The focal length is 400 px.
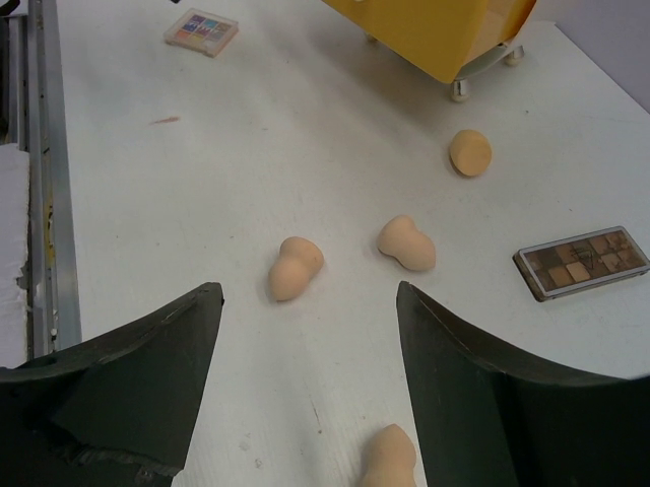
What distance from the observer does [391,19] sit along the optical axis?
14.12 inches

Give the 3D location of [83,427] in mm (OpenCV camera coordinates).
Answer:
(-41, 30, 66)

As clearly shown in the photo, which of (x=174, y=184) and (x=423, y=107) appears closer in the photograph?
(x=174, y=184)

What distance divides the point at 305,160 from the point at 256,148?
0.054 meters

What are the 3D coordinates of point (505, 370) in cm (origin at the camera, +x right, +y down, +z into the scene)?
(3.2, 2.2, 7.1)

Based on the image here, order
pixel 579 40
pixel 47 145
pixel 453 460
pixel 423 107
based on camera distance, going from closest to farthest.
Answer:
1. pixel 453 460
2. pixel 47 145
3. pixel 423 107
4. pixel 579 40

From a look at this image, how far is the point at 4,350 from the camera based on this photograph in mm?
298

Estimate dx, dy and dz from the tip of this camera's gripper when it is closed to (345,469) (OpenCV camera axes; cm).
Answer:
(2.1, 14.0, 13.1)

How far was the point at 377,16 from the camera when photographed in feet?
1.202

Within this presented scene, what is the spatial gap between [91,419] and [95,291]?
304 mm

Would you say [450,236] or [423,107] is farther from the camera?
[423,107]

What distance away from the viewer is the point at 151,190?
38.9 cm

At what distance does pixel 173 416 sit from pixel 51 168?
15.70 inches

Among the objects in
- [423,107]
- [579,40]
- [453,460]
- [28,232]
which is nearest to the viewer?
[453,460]

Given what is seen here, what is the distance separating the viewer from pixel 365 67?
0.517 metres

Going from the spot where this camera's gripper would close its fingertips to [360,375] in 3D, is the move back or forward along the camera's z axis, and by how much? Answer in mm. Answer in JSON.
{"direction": "forward", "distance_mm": 166}

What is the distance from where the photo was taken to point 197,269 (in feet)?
1.147

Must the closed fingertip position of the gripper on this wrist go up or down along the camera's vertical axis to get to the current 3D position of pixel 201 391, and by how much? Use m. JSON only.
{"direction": "down", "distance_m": 0.030}

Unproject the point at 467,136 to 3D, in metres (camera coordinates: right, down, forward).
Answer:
(0.150, -0.119, 0.418)

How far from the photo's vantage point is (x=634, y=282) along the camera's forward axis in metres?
0.384

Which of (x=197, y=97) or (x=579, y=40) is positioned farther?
(x=579, y=40)

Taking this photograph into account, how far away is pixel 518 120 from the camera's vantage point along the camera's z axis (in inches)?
19.36

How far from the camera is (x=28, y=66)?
47.9 centimetres

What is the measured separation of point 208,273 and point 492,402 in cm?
31.1

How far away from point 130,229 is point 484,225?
1.128 feet

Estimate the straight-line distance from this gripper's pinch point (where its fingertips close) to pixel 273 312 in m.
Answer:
0.193

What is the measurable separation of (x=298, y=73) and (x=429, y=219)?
0.256m
